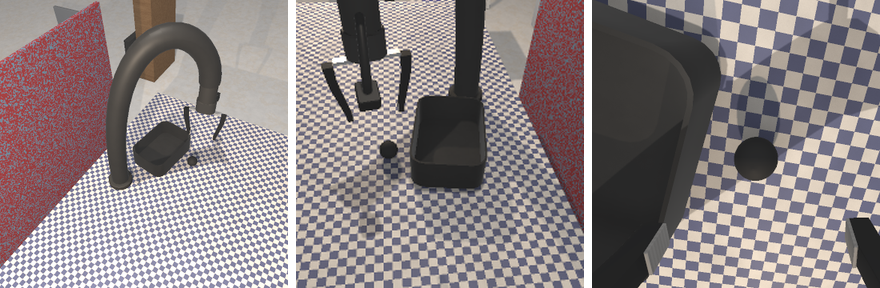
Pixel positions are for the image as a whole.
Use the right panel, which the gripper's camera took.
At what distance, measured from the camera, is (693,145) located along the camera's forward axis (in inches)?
9.18

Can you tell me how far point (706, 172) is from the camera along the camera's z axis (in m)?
0.291

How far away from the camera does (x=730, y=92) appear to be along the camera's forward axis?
25.0cm

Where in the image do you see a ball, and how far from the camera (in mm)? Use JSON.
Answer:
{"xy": [756, 158], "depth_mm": 230}

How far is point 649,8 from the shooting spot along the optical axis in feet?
0.770
